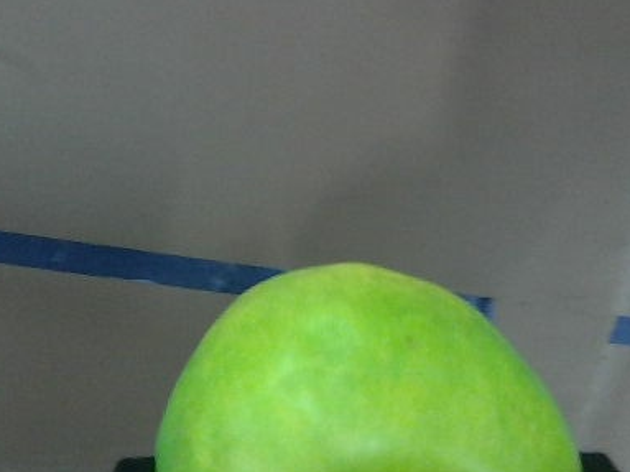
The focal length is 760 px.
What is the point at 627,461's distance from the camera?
272mm

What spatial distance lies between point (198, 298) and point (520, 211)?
10.6 cm

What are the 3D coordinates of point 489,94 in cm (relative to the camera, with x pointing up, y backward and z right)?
(4.4, -23.5, 5.4)

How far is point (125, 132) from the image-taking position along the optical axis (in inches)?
8.79

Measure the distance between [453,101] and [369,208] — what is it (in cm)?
4.2

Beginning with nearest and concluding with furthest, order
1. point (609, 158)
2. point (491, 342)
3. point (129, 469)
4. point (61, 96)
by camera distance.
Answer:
point (129, 469), point (491, 342), point (61, 96), point (609, 158)

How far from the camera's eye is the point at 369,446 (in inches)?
5.78

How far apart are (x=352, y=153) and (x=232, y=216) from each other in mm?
41

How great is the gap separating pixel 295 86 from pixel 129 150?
0.174 ft

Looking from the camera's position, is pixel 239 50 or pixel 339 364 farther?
pixel 239 50

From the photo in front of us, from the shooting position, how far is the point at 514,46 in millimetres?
233

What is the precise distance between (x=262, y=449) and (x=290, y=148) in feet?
0.351

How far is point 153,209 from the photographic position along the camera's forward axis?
22.9cm

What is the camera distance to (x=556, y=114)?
23.9cm

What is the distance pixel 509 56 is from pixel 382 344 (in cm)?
11.8

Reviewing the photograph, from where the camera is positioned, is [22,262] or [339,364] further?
[22,262]

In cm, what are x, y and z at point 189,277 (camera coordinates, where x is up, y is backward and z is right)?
(-1.3, -23.5, -3.9)

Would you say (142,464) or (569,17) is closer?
(142,464)

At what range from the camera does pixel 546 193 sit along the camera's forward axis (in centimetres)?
24.5

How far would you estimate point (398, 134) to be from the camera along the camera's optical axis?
234 millimetres

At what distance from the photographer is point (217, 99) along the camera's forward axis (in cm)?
22.5

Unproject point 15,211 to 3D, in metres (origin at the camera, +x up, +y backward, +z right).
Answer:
(0.007, -0.224, -0.089)

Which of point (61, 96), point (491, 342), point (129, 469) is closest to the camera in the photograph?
point (129, 469)
